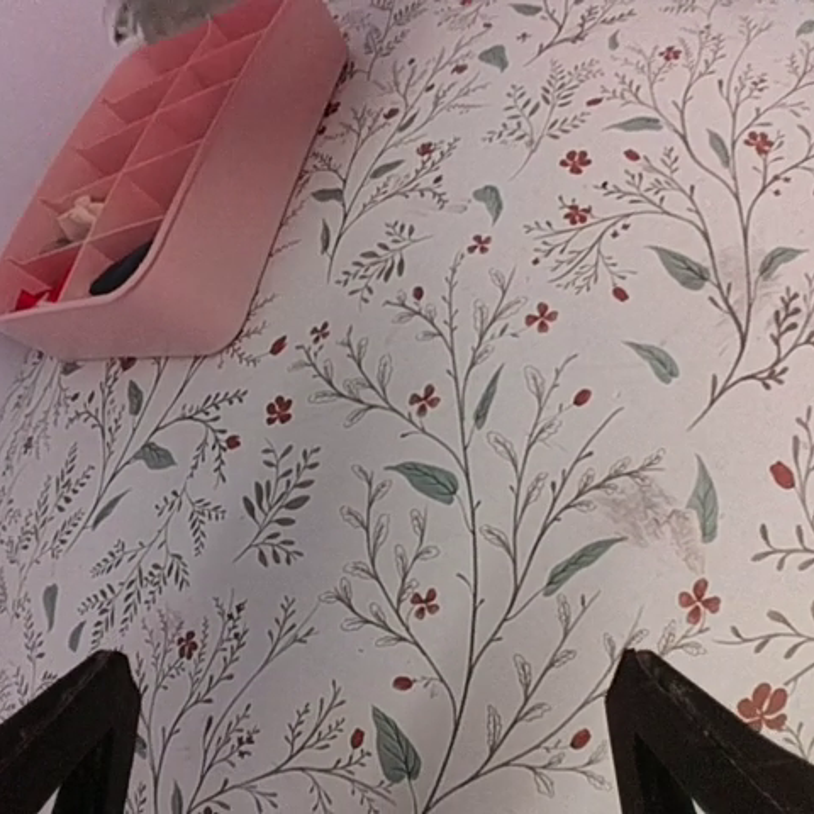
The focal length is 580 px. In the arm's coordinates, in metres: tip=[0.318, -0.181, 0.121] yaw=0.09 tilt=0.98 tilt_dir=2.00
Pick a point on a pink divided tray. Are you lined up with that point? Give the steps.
Pink divided tray: pixel (190, 187)
Spot straight below the gripper: (521, 671)
Gap right in the image ≈ -0.125 m
Gap up in the image ≈ 0.222 m
Image right, in the arm's axes = (cos(yaw), sin(yaw)) = (cos(0.09), sin(0.09)) = (0.996, 0.090)
Image up, in the arm's axes = (-sin(yaw), cos(yaw)) = (-0.090, 0.996)
Move = gap right × image right + gap up × image up = -0.125 × (0.996, 0.090) + 0.222 × (-0.090, 0.996) = (-0.144, 0.210) m
New position = tip + move = (0.318, -0.181) + (-0.144, 0.210) = (0.174, 0.029) m
Distance to move = √((-0.144)² + 0.210²) = 0.255 m
Lined up (within 0.02 m)? 0.255 ≥ 0.02, so no
